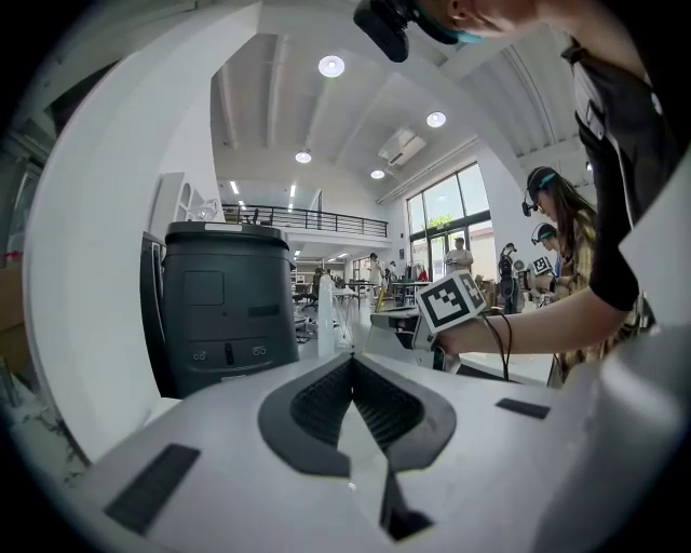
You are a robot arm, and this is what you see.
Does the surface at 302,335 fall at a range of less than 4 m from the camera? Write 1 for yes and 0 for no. 1
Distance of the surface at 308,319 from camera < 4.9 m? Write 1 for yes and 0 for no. 1
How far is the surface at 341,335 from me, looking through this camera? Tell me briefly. Approximately 2.28 m.
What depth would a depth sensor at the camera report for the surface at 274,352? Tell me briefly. Roughly 0.60 m from the viewpoint.
